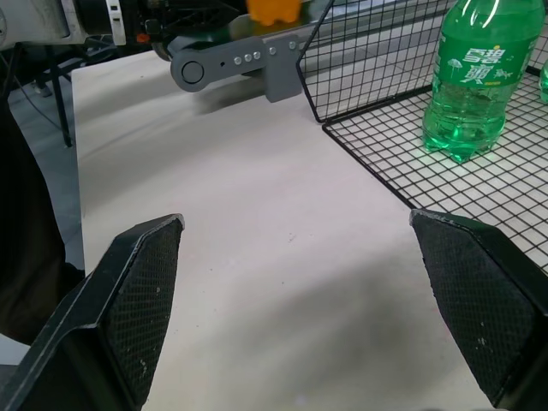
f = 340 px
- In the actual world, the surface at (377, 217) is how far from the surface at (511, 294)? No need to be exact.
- 19 centimeters.
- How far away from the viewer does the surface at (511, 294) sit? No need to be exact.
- 6 centimeters.
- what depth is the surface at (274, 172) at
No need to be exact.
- 29 centimeters.
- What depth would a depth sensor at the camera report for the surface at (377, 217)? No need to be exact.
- 25 centimeters.
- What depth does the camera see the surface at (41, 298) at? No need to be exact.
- 74 centimeters.
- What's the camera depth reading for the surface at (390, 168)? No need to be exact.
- 29 centimeters.
